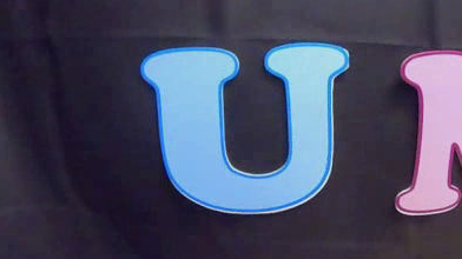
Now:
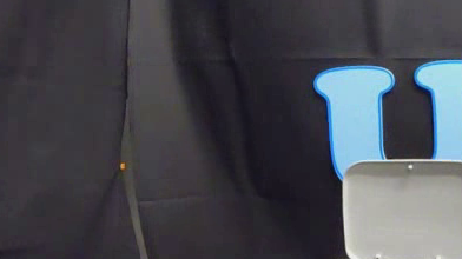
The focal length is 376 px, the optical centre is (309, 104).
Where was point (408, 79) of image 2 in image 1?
[257, 64]
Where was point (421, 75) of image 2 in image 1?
[273, 60]
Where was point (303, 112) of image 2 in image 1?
[129, 103]
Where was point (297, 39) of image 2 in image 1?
[126, 14]
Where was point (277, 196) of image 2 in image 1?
[103, 208]
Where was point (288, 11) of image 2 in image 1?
out of view
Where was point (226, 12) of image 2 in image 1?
out of view
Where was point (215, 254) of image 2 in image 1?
out of view
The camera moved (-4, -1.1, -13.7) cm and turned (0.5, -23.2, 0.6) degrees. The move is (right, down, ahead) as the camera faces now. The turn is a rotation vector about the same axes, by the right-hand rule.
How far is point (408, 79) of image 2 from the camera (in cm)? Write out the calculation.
Same point in image 1: (257, 64)
Lens distortion: too large to triangulate
Depth by eye ≈ 71.1 cm
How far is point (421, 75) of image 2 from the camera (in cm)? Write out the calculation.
Same point in image 1: (273, 60)
Lens distortion: too large to triangulate
Depth by eye ≈ 69.9 cm
